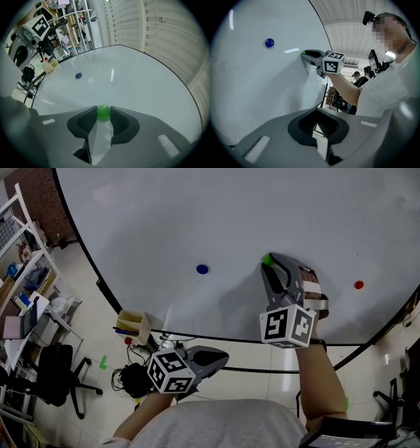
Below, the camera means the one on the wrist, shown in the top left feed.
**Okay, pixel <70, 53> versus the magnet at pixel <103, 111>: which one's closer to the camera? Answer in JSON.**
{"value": "magnet at pixel <103, 111>"}

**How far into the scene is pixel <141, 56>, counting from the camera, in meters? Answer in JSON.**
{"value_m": 0.274}

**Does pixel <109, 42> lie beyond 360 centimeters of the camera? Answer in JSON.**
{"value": false}

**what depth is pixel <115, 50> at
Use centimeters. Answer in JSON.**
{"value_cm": 35.8}

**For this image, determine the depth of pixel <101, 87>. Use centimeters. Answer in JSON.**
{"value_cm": 14.7}

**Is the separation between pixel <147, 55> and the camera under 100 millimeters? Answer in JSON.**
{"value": false}

